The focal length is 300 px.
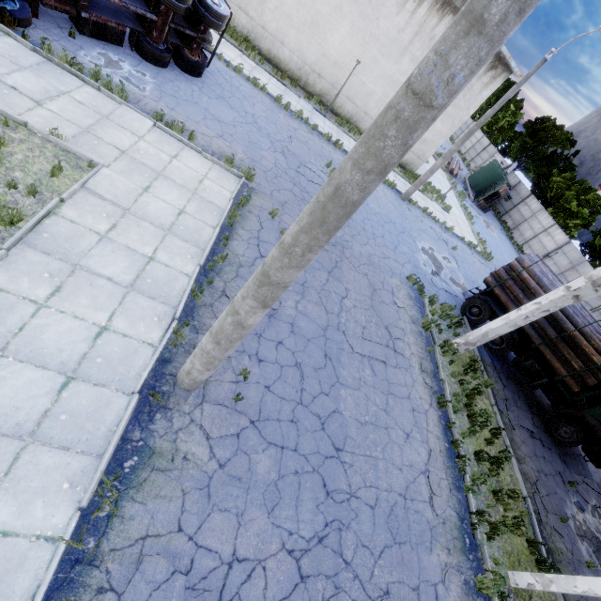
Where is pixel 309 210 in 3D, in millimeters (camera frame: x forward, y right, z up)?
(2795, 83, 834)

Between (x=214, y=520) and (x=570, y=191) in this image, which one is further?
(x=570, y=191)

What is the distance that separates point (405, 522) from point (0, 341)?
8620 millimetres

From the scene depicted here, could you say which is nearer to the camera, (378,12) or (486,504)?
(486,504)

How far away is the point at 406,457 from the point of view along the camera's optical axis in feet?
26.0

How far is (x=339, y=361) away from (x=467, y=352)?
7.58 metres

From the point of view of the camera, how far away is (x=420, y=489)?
7605 mm

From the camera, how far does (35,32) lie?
8.83 meters

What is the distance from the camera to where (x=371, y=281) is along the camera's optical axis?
11.8m

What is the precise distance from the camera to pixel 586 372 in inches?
456

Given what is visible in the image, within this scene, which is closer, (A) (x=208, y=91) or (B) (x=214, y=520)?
(B) (x=214, y=520)

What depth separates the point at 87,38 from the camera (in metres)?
10.1

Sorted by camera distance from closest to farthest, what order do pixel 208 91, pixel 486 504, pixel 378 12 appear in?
pixel 486 504, pixel 208 91, pixel 378 12

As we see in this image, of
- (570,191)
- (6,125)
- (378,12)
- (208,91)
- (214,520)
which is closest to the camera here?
(214,520)

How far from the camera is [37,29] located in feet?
29.3

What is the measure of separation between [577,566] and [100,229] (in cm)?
1660

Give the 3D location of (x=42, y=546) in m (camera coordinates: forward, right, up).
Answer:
(3.82, -3.28, -3.13)

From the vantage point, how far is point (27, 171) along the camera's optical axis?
21.0 ft

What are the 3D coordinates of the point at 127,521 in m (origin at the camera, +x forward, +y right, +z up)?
(4.37, -2.52, -3.21)

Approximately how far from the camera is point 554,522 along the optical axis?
32.5ft

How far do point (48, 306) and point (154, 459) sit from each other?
10.6ft

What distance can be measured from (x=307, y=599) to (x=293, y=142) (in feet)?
52.0

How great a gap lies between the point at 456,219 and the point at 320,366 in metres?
21.9
